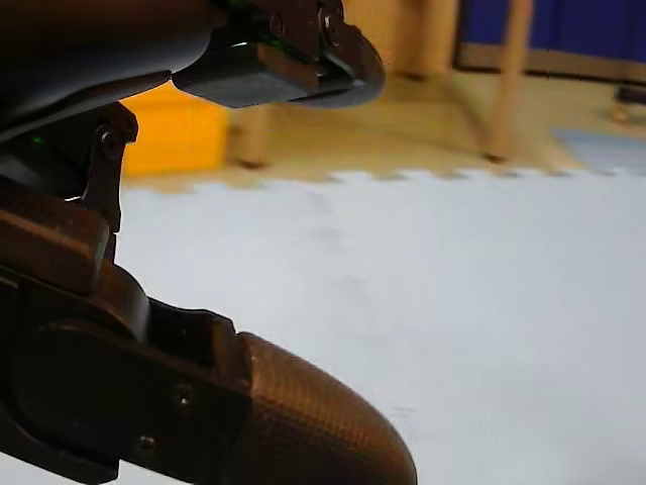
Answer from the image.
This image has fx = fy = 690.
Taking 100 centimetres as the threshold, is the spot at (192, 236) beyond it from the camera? No
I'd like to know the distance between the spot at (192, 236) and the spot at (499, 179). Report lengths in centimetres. Approx. 27.3 centimetres
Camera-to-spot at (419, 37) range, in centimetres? Approx. 227.2 centimetres
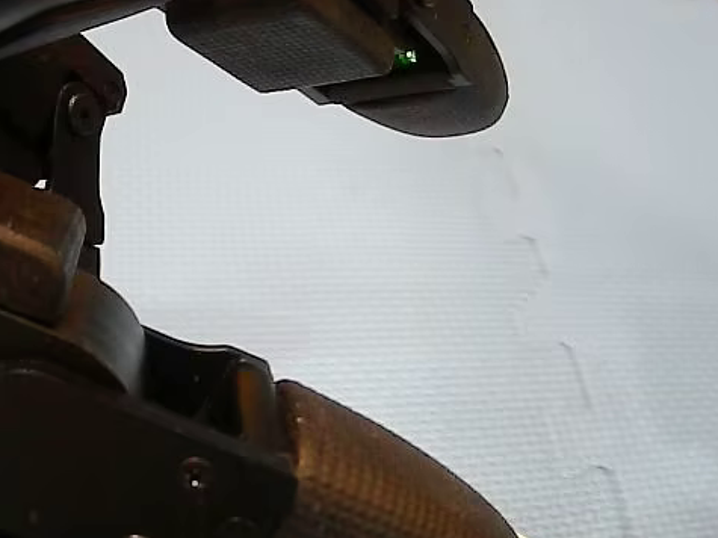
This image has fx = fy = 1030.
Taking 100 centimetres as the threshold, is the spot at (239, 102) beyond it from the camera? No
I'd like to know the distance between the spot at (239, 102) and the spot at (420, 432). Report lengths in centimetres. Approx. 18.9 centimetres
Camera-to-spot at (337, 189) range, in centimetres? Approx. 42.7 centimetres
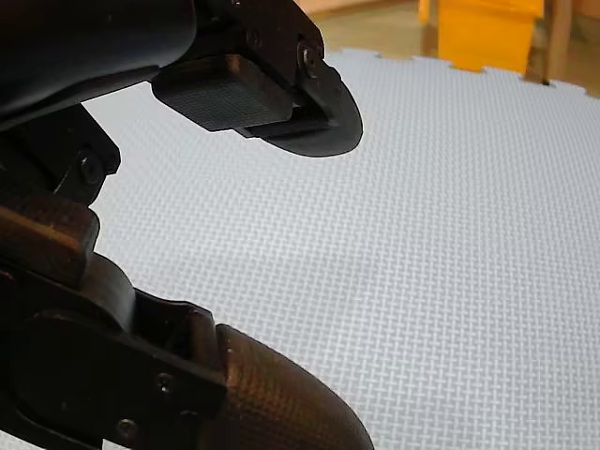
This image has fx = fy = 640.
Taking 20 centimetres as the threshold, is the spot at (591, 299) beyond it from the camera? Yes
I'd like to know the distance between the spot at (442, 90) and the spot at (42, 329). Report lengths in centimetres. Approx. 38.2 centimetres
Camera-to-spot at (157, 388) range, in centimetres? Approx. 8.4 centimetres
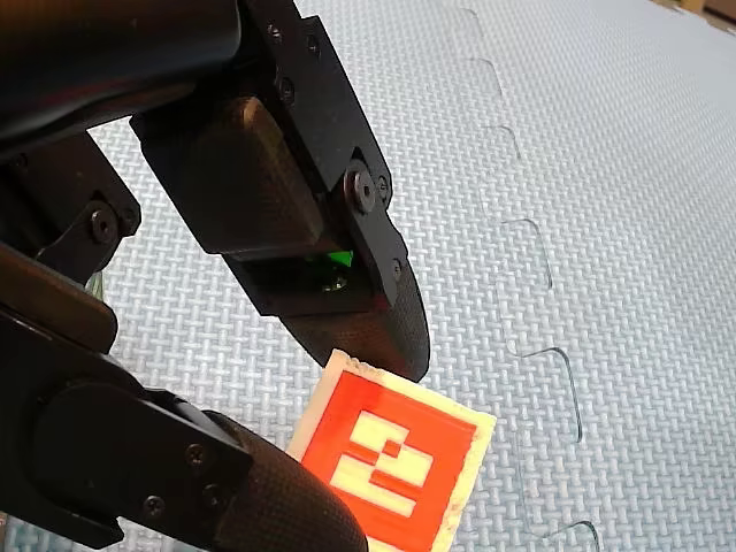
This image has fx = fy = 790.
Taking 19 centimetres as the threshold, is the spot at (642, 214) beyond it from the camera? Yes
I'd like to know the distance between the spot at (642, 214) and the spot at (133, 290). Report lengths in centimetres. Approx. 20.4 centimetres
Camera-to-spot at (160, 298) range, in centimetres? Approx. 25.2 centimetres
